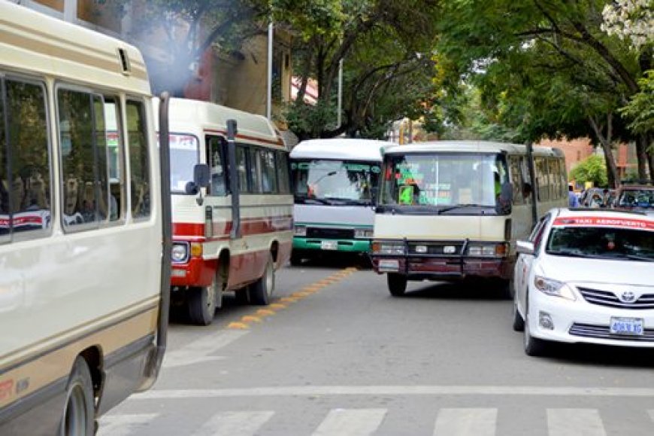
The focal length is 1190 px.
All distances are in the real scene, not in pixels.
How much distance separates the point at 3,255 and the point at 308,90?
194 ft

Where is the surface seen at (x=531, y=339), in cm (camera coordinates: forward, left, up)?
(1270, -219, -130)

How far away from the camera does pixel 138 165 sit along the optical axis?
8125mm

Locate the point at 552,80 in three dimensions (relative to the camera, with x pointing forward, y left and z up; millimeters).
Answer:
(29141, -5550, 3380)

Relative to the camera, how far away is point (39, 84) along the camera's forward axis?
6.07 metres

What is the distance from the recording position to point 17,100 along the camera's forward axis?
18.8ft

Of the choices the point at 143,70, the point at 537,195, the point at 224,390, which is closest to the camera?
the point at 143,70

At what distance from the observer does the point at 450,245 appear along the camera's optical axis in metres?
18.9

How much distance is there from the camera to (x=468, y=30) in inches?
905

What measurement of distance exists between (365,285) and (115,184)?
1471 centimetres

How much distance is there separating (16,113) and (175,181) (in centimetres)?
841

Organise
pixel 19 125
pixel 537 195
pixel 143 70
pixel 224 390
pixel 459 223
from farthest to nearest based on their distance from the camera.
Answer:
1. pixel 537 195
2. pixel 459 223
3. pixel 224 390
4. pixel 143 70
5. pixel 19 125

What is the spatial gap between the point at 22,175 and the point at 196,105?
29.3ft

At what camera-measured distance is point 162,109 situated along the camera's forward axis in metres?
8.47

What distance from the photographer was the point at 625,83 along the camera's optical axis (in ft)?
79.8

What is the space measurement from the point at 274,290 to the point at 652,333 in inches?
376

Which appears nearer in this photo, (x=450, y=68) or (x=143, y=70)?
(x=143, y=70)

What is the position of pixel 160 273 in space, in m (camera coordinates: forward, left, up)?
(8.38, 1.18, -0.39)

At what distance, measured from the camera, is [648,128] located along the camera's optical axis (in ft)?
74.7

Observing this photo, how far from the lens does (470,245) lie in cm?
1877

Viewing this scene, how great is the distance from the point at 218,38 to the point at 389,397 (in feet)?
69.1

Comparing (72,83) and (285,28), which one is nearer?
(72,83)

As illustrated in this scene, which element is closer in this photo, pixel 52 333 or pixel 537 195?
pixel 52 333
